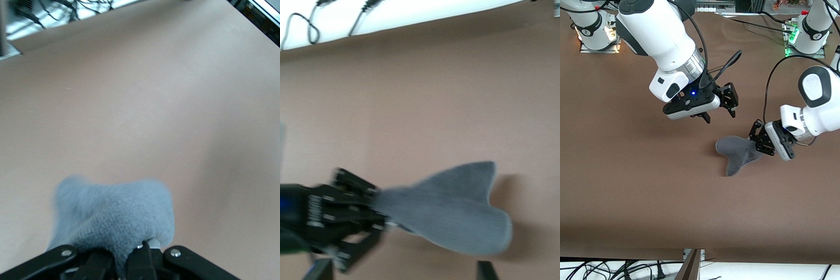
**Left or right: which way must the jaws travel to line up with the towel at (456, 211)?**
Right

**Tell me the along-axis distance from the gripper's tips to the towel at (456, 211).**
Roughly 0.223 meters

